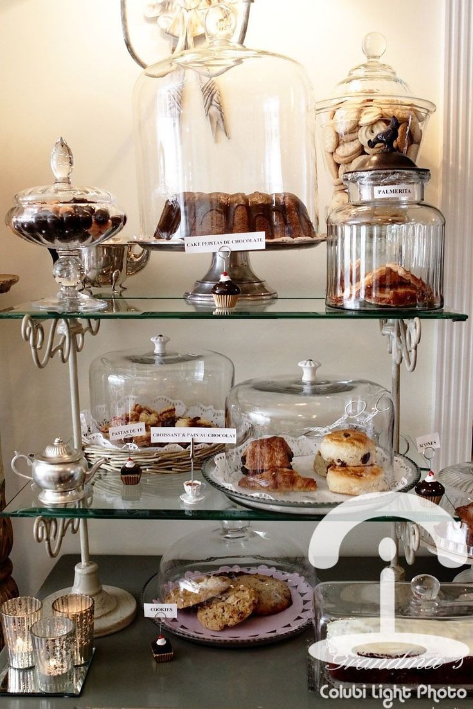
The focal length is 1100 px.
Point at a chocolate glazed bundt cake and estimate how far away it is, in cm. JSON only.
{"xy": [234, 215], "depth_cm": 167.7}
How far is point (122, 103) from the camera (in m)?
1.917
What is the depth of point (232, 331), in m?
1.997
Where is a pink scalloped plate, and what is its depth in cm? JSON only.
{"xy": [252, 623], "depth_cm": 181.7}
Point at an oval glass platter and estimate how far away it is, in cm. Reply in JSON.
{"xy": [302, 500], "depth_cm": 163.1}
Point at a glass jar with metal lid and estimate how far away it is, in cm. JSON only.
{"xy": [385, 235], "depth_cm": 161.6}
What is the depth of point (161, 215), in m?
1.739
